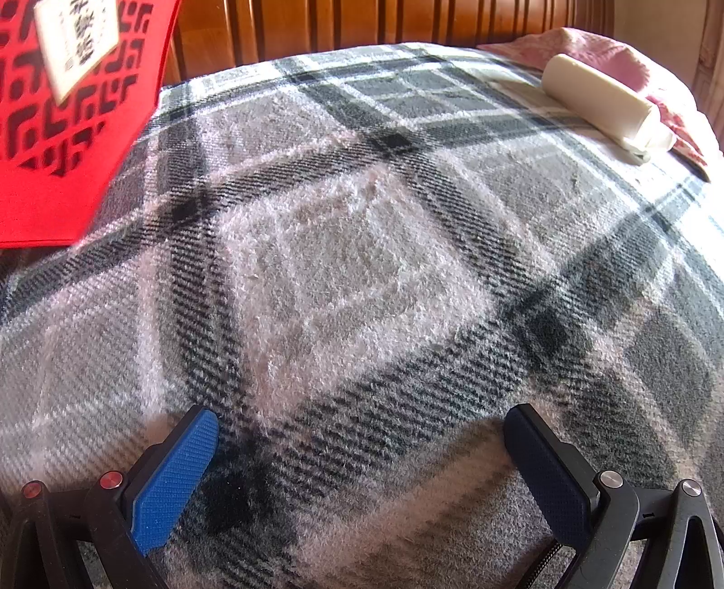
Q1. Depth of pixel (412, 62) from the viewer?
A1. It's roughly 32.9 centimetres from the lens.

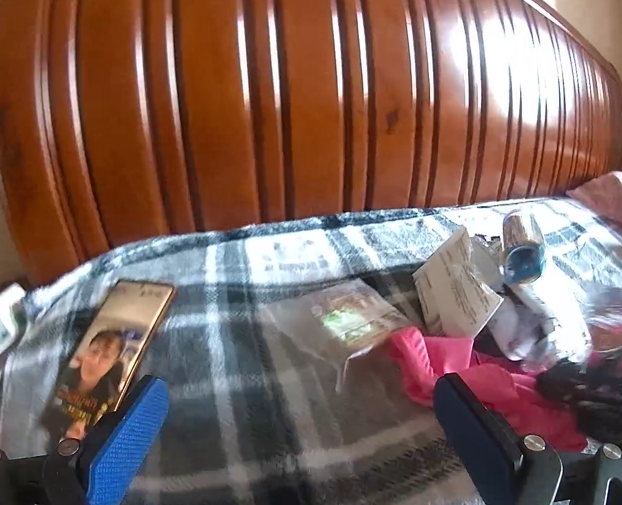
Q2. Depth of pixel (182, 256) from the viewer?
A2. It's roughly 41.7 centimetres from the lens.

